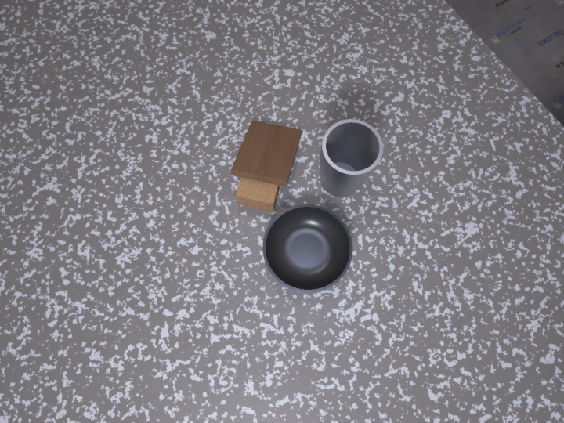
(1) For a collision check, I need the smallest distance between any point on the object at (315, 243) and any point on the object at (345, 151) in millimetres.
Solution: 22
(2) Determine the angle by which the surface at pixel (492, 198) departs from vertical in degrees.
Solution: 90
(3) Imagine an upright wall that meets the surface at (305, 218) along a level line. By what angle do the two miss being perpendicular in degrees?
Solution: 41
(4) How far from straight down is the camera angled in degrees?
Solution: 17
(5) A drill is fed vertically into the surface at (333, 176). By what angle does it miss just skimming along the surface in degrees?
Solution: 2
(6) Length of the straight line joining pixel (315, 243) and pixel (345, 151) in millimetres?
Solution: 108
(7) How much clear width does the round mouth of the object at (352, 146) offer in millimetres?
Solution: 52
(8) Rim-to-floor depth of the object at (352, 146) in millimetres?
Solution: 83
